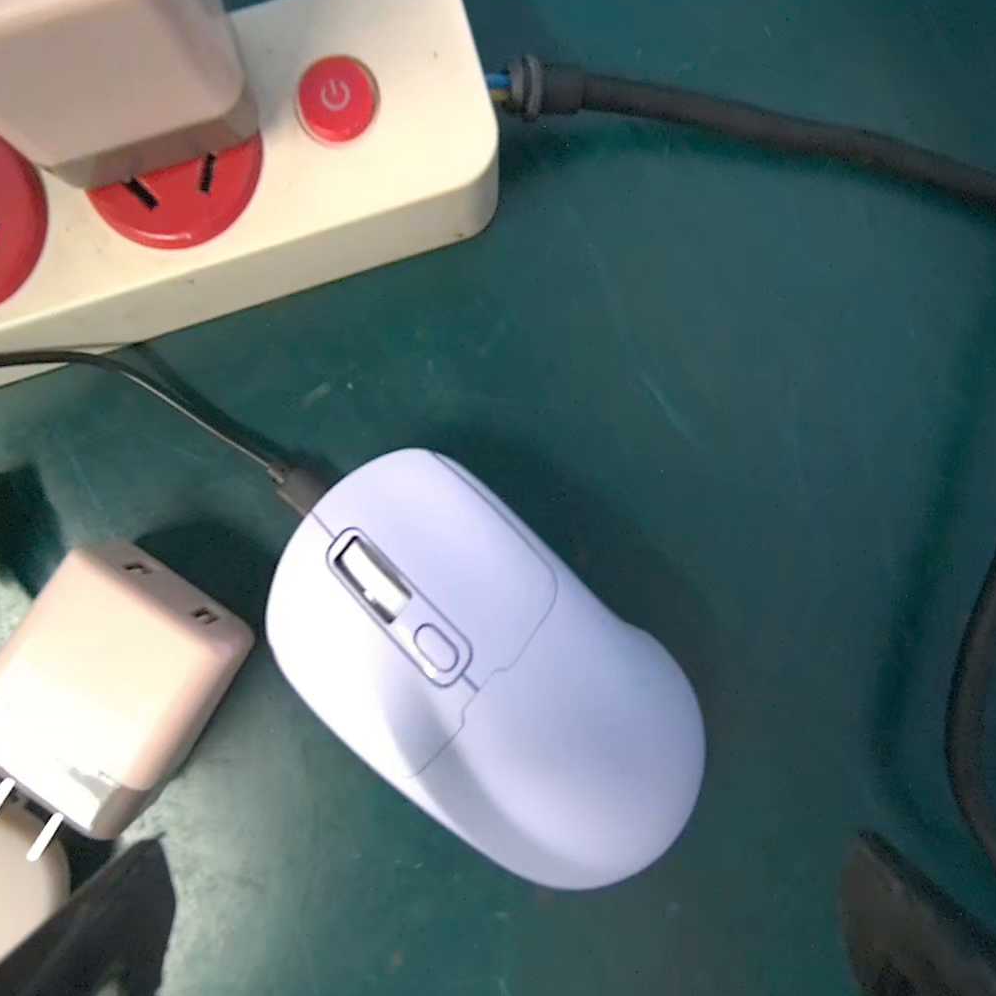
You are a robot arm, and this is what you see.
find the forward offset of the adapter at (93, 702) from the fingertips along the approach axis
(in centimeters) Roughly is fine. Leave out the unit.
5
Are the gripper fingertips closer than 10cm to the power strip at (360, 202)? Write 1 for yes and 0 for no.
0
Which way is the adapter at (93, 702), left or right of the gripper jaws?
left
